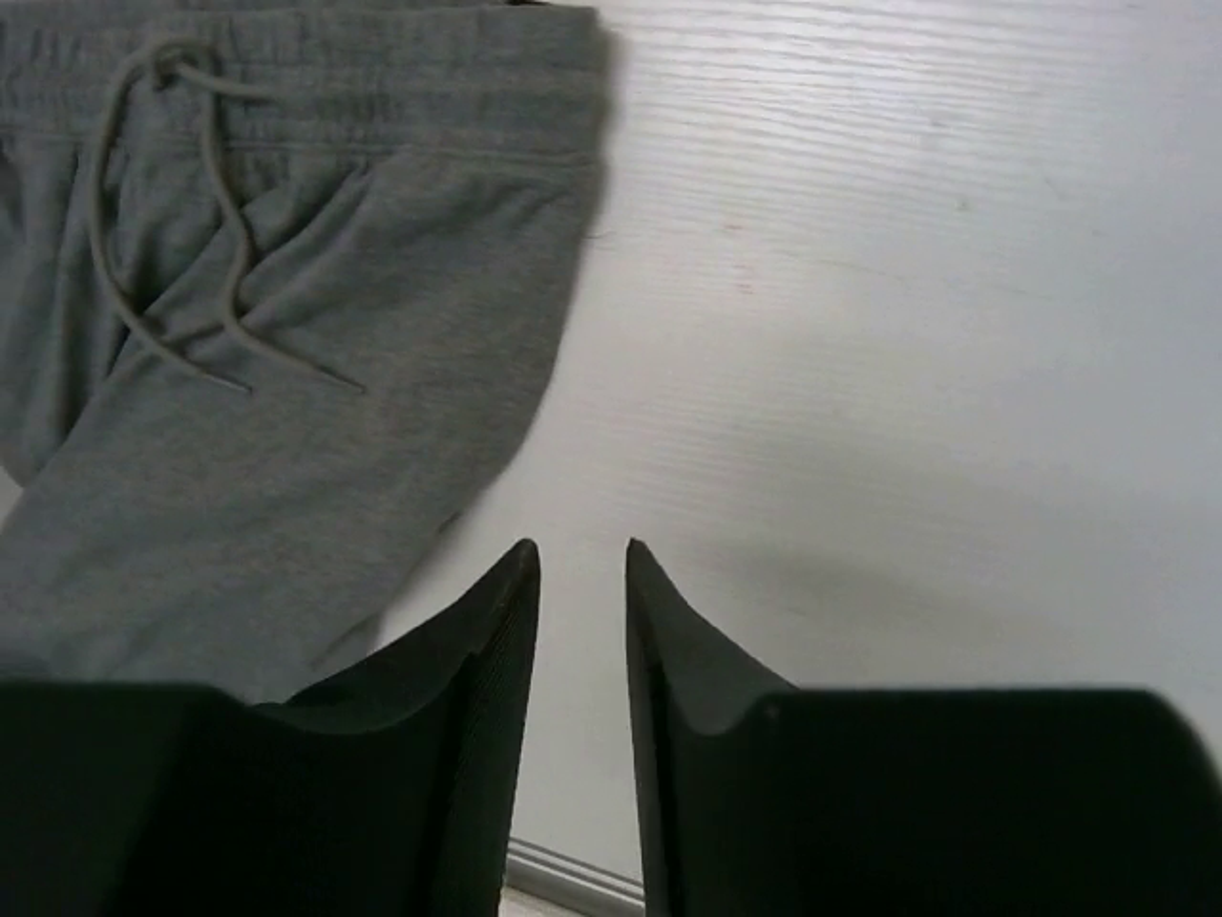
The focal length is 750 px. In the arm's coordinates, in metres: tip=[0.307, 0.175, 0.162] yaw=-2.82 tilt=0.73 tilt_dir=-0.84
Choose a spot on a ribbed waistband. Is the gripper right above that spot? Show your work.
Ribbed waistband: at (478, 77)
Spot straight below the gripper: (724, 430)
Gap right in the image ≈ -0.097 m
Gap up in the image ≈ 0.129 m
Image right, in the arm's axes = (cos(yaw), sin(yaw)) = (cos(-2.82), sin(-2.82)) = (-0.949, -0.316)
Image up, in the arm's axes = (-sin(yaw), cos(yaw)) = (0.316, -0.949)
Move = gap right × image right + gap up × image up = -0.097 × (-0.949, -0.316) + 0.129 × (0.316, -0.949) = (0.133, -0.092) m
New position = tip + move = (0.307, 0.175) + (0.133, -0.092) = (0.440, 0.083) m
Length of the move = √(0.133² + (-0.092)²) = 0.162 m
Lined up (within 0.02 m)? 0.162 ≥ 0.02, so no
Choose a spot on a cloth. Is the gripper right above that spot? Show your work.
Cloth: at (205, 533)
Spot straight below the gripper: (724, 430)
Gap right in the image ≈ -0.234 m
Gap up in the image ≈ -0.060 m
Image right, in the arm's axes = (cos(yaw), sin(yaw)) = (cos(-2.82), sin(-2.82)) = (-0.949, -0.316)
Image up, in the arm's axes = (-sin(yaw), cos(yaw)) = (0.316, -0.949)
Move = gap right × image right + gap up × image up = -0.234 × (-0.949, -0.316) + (-0.060) × (0.316, -0.949) = (0.203, 0.131) m
New position = tip + move = (0.307, 0.175) + (0.203, 0.131) = (0.510, 0.306) m
Length of the move = √(0.203² + 0.131²) = 0.242 m
Lined up (within 0.02 m)? 0.242 ≥ 0.02, so no
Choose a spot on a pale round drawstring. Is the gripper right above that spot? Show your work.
Pale round drawstring: at (163, 62)
Spot straight below the gripper: (724, 430)
Gap right in the image ≈ -0.239 m
Gap up in the image ≈ 0.144 m
Image right, in the arm's axes = (cos(yaw), sin(yaw)) = (cos(-2.82), sin(-2.82)) = (-0.949, -0.316)
Image up, in the arm's axes = (-sin(yaw), cos(yaw)) = (0.316, -0.949)
Move = gap right × image right + gap up × image up = -0.239 × (-0.949, -0.316) + 0.144 × (0.316, -0.949) = (0.272, -0.061) m
New position = tip + move = (0.307, 0.175) + (0.272, -0.061) = (0.579, 0.114) m
Length of the move = √(0.272² + (-0.061)²) = 0.279 m
Lined up (within 0.02 m)? 0.279 ≥ 0.02, so no
